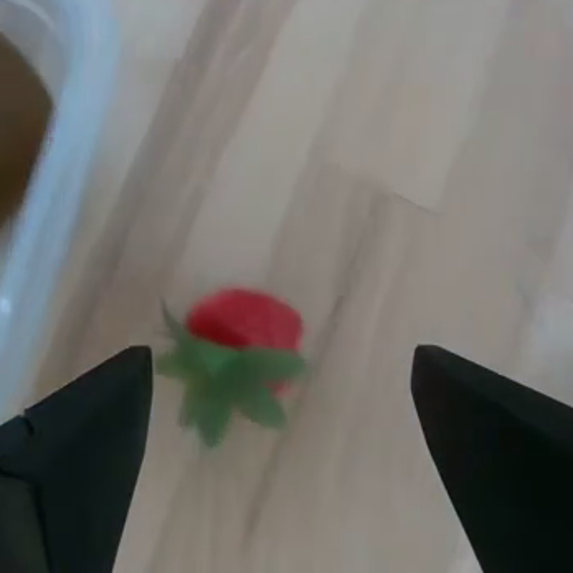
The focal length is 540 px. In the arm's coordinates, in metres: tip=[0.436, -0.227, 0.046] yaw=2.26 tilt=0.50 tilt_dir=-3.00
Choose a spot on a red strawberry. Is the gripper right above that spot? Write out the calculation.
Red strawberry: at (240, 317)
Spot straight below the gripper: (234, 361)
Error right in the picture: about 0.002 m
Error up in the picture: about 0.012 m
Picture right, in the arm's axes = (cos(yaw), sin(yaw)) = (cos(2.26), sin(2.26)) = (-0.636, 0.772)
Picture up, in the arm's axes = (-sin(yaw), cos(yaw)) = (-0.772, -0.636)
Move = error right * picture right + error up * picture up = 0.002 * (-0.636, 0.772) + 0.012 * (-0.772, -0.636) = (-0.011, -0.006) m
New position = tip + move = (0.436, -0.227) + (-0.011, -0.006) = (0.425, -0.233) m
Length of the move = sqrt((-0.011)^2 + (-0.006)^2) = 0.013 m
Lined up (within 0.02 m)? 0.013 < 0.02, so yes
